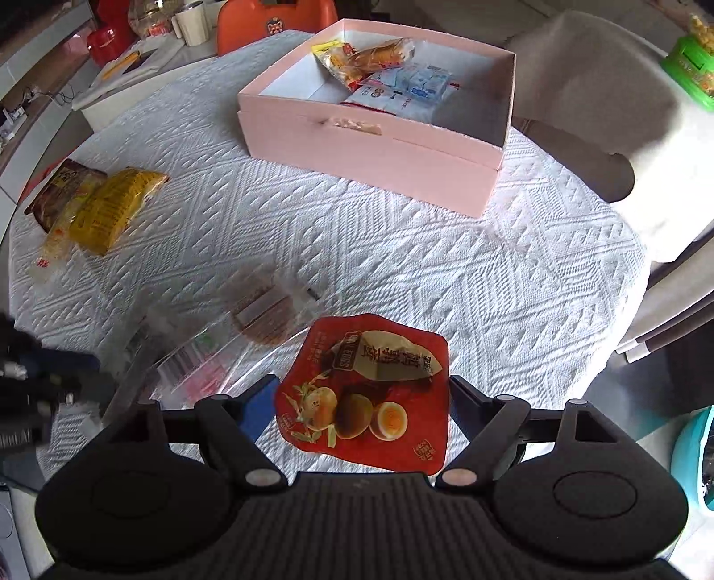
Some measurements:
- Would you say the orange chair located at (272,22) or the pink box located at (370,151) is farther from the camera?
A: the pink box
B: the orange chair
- B
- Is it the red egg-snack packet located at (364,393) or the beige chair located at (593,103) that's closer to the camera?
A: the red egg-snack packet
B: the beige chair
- A
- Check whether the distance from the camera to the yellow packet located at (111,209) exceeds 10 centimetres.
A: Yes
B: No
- A
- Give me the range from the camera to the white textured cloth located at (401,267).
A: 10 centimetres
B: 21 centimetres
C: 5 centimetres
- B
